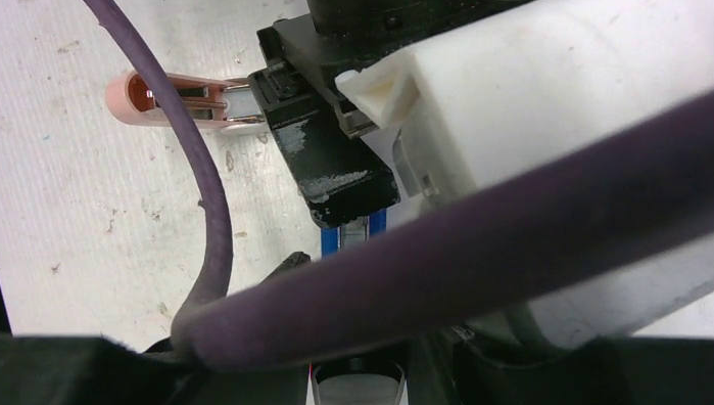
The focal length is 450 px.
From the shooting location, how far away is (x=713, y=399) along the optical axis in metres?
0.03

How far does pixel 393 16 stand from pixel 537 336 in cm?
8.8

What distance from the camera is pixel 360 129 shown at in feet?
0.36

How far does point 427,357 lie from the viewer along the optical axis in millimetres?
92

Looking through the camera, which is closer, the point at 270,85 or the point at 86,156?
the point at 270,85

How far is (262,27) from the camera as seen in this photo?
248 millimetres

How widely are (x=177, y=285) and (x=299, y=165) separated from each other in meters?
0.18

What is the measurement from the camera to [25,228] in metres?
0.27

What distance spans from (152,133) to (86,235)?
73 mm

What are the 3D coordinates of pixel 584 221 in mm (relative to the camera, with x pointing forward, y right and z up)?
(41, 21, -2)

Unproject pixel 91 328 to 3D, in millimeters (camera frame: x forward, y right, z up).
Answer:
(266, -160, -76)

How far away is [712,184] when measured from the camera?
3.8 cm

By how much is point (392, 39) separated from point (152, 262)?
210 millimetres

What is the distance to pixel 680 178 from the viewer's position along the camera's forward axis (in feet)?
0.13

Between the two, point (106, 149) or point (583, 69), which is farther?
point (106, 149)

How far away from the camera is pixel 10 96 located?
0.860 feet

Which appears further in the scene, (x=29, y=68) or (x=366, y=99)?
(x=29, y=68)

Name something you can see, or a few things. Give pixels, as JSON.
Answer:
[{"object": "purple cable", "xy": [509, 241]}, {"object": "pink block", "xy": [156, 100]}]
